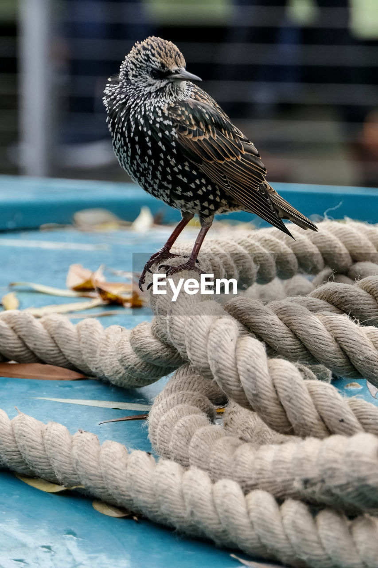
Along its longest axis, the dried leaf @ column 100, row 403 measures 77 mm.
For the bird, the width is 79 mm.
